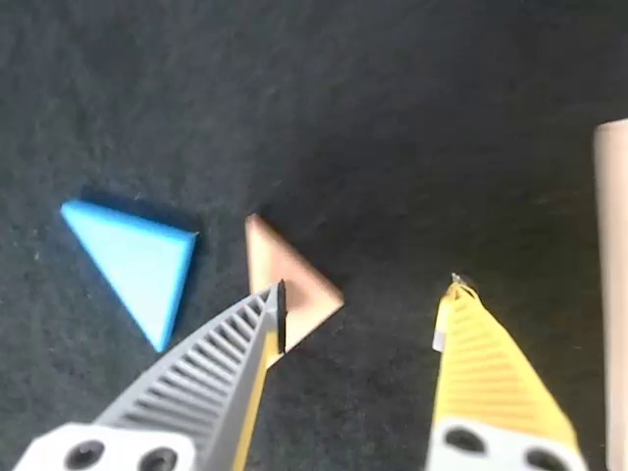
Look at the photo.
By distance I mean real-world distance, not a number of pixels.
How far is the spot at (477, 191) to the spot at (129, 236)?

Estimated: 0.095 metres.

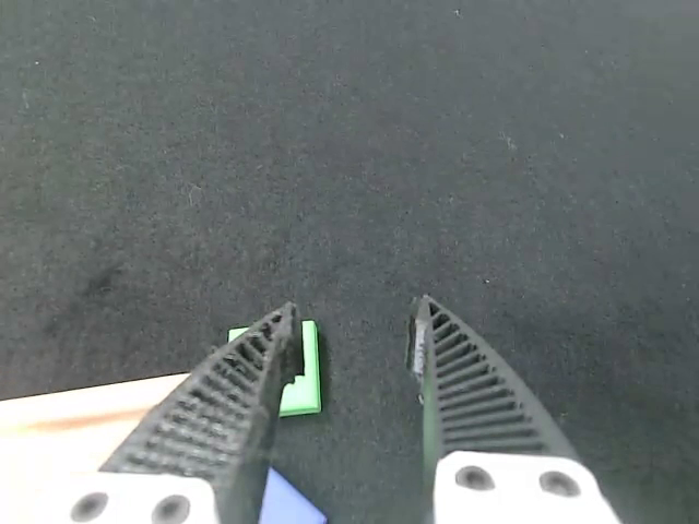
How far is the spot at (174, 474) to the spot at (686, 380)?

Estimated: 0.196 metres.

